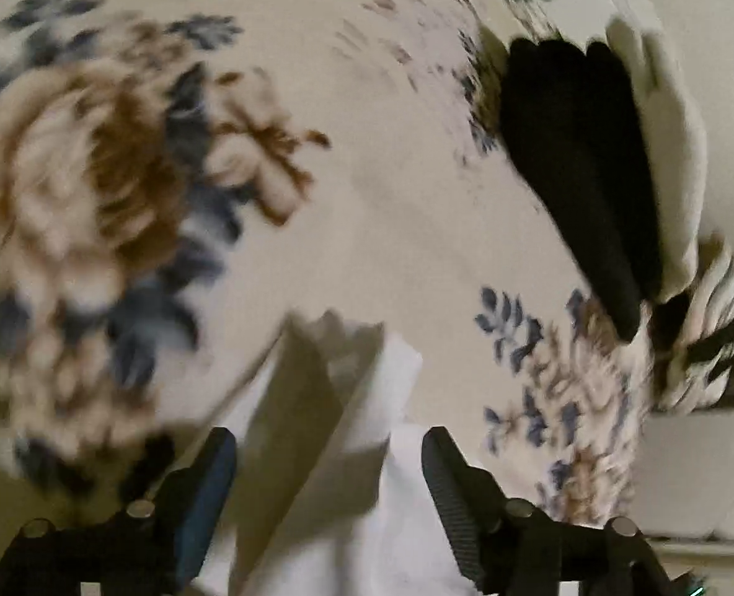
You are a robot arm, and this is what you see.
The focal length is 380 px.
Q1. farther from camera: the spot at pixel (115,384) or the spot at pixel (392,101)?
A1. The spot at pixel (392,101).

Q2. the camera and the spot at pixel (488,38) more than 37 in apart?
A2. No.

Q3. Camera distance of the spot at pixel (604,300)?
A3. 15.2 in.

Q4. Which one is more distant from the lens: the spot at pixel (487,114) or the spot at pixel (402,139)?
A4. The spot at pixel (487,114).

